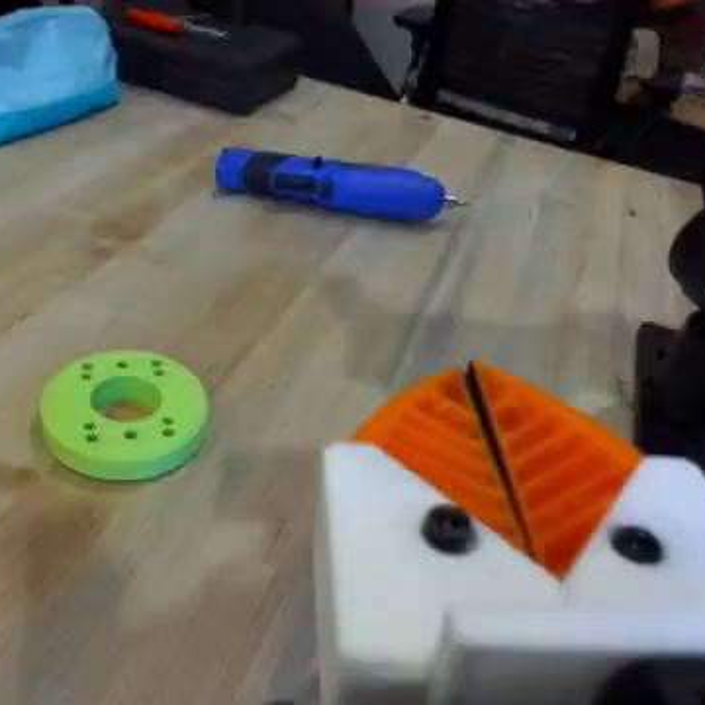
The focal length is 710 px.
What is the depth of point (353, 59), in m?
1.937
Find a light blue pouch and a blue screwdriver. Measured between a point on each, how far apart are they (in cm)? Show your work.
Light blue pouch: at (22, 71), depth ≈ 66.6 cm
Blue screwdriver: at (365, 188), depth ≈ 61.6 cm
Offset in the image plane ≈ 33.7 cm
Depth offset = 66.6 − 61.6 = 5.0 cm
Distance = √(offset in the image plane² + depth offset²) = √(33.7² + 5.0²) = 34.1 cm
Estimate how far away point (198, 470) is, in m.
0.377
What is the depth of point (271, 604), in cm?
32.1
